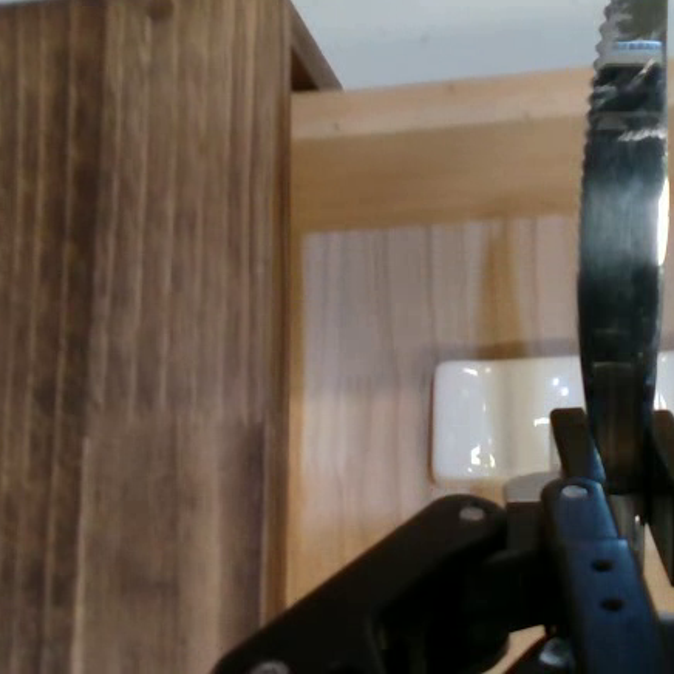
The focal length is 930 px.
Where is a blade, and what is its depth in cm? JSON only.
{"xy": [625, 167], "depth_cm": 14.5}
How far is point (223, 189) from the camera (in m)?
0.253
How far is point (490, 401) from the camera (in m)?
0.321
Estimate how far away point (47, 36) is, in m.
0.275
